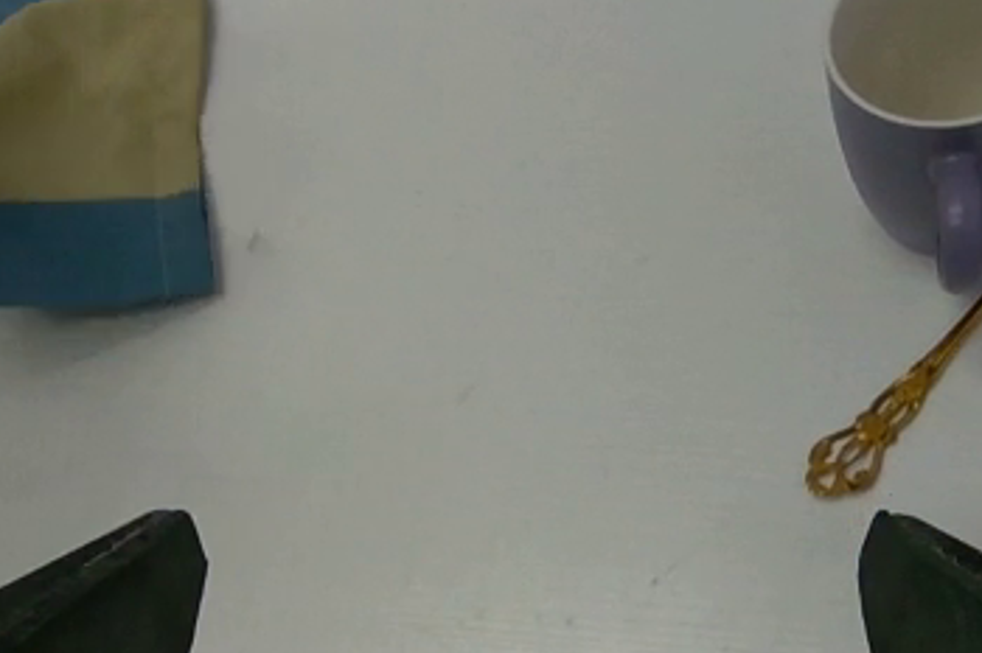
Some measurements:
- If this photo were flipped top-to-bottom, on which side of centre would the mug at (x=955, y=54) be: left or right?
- Right.
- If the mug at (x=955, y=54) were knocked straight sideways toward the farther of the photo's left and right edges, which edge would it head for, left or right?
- Left.
